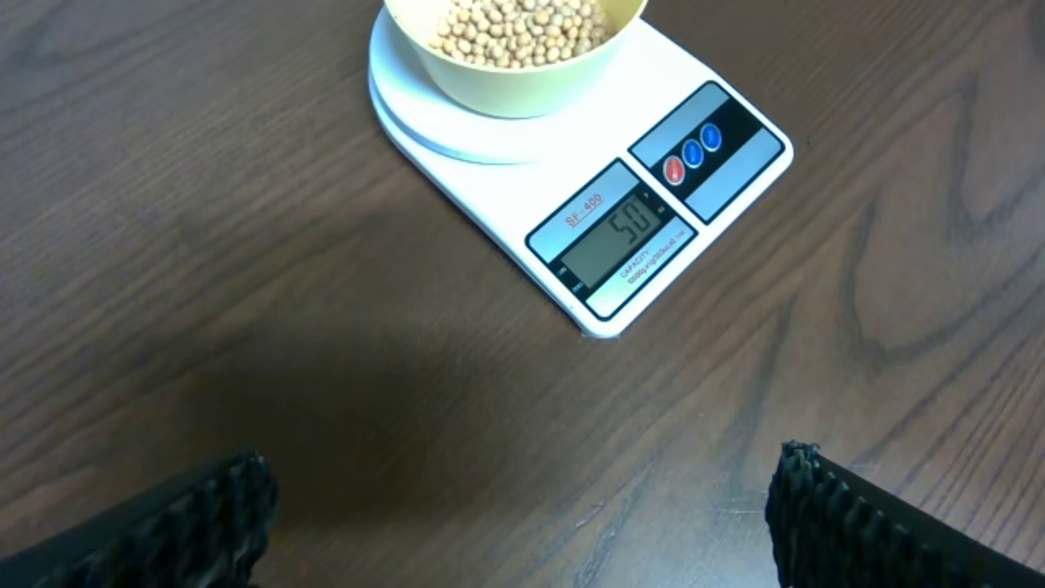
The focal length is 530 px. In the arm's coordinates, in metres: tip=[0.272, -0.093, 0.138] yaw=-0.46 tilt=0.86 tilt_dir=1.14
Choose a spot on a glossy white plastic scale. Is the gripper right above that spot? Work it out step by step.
Glossy white plastic scale: at (510, 165)
Going straight down, the gripper lands at: (533, 504)
Offset right in the picture: about -0.012 m
Offset up in the picture: about 0.153 m
Picture right, in the arm's axes = (cos(yaw), sin(yaw)) = (cos(-0.46), sin(-0.46)) = (0.896, -0.444)
Picture up, in the arm's axes = (-sin(yaw), cos(yaw)) = (0.444, 0.896)
Move = offset right * picture right + offset up * picture up = -0.012 * (0.896, -0.444) + 0.153 * (0.444, 0.896) = (0.057, 0.142) m
Goal = tip + move = (0.272, -0.093) + (0.057, 0.142) = (0.329, 0.049) m
Distance to move = sqrt(0.057^2 + 0.142^2) = 0.153 m
Lined up (within 0.02 m)? 0.153 >= 0.02, so no
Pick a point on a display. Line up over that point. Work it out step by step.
Display: at (622, 231)
Going straight down, the gripper lands at: (533, 504)
Offset right in the picture: about 0.042 m
Offset up in the picture: about 0.121 m
Picture right, in the arm's axes = (cos(yaw), sin(yaw)) = (cos(-0.46), sin(-0.46)) = (0.896, -0.444)
Picture up, in the arm's axes = (-sin(yaw), cos(yaw)) = (0.444, 0.896)
Move = offset right * picture right + offset up * picture up = 0.042 * (0.896, -0.444) + 0.121 * (0.444, 0.896) = (0.091, 0.090) m
Goal = tip + move = (0.272, -0.093) + (0.091, 0.090) = (0.363, -0.003) m
Distance to move = sqrt(0.091^2 + 0.090^2) = 0.128 m
Lined up already (within 0.02 m)? 0.128 >= 0.02, so no
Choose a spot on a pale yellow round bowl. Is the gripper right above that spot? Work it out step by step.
Pale yellow round bowl: at (502, 92)
Going straight down, the gripper lands at: (533, 504)
Offset right in the picture: about -0.014 m
Offset up in the picture: about 0.161 m
Picture right, in the arm's axes = (cos(yaw), sin(yaw)) = (cos(-0.46), sin(-0.46)) = (0.896, -0.444)
Picture up, in the arm's axes = (-sin(yaw), cos(yaw)) = (0.444, 0.896)
Move = offset right * picture right + offset up * picture up = -0.014 * (0.896, -0.444) + 0.161 * (0.444, 0.896) = (0.059, 0.150) m
Goal = tip + move = (0.272, -0.093) + (0.059, 0.150) = (0.331, 0.057) m
Distance to move = sqrt(0.059^2 + 0.150^2) = 0.161 m
Lined up (within 0.02 m)? 0.161 >= 0.02, so no
